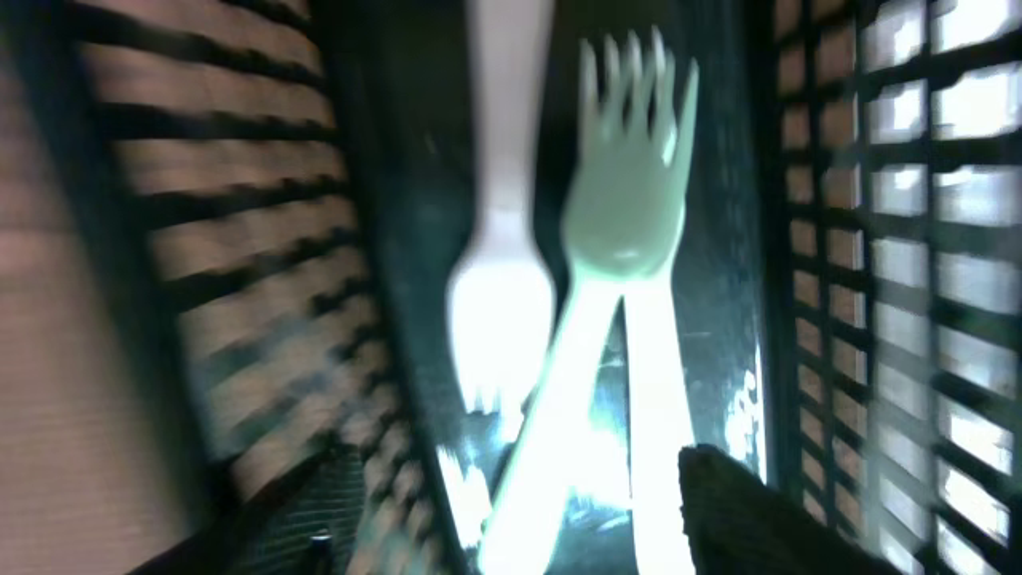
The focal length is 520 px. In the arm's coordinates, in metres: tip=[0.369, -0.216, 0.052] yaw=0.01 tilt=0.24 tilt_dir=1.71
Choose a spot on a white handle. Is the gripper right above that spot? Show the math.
White handle: pixel (522, 526)
Going straight down, the gripper lands at: (518, 367)
Gap right in the picture ≈ 0.001 m
Gap up in the picture ≈ -0.052 m
Picture right, in the arm's axes = (cos(yaw), sin(yaw)) = (cos(0.01), sin(0.01)) = (1.000, 0.010)
Picture up, in the arm's axes = (-sin(yaw), cos(yaw)) = (-0.010, 1.000)
Move = gap right × picture right + gap up × picture up = 0.001 × (1.000, 0.010) + (-0.052) × (-0.010, 1.000) = (0.002, -0.052) m
New position = tip + move = (0.369, -0.216) + (0.002, -0.052) = (0.371, -0.268) m
Distance to move = √(0.002² + (-0.052)²) = 0.052 m
Lined up (within 0.02 m)? 0.052 ≥ 0.02, so no
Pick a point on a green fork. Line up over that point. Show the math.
Green fork: pixel (623, 224)
Going straight down, the gripper lands at: (518, 367)
Gap right in the picture ≈ 0.026 m
Gap up in the picture ≈ 0.042 m
Picture right, in the arm's axes = (cos(yaw), sin(yaw)) = (cos(0.01), sin(0.01)) = (1.000, 0.010)
Picture up, in the arm's axes = (-sin(yaw), cos(yaw)) = (-0.010, 1.000)
Move = gap right × picture right + gap up × picture up = 0.026 × (1.000, 0.010) + 0.042 × (-0.010, 1.000) = (0.026, 0.042) m
New position = tip + move = (0.369, -0.216) + (0.026, 0.042) = (0.395, -0.174) m
Distance to move = √(0.026² + 0.042²) = 0.049 m
Lined up before the move (within 0.02 m)? 0.049 ≥ 0.02, so no
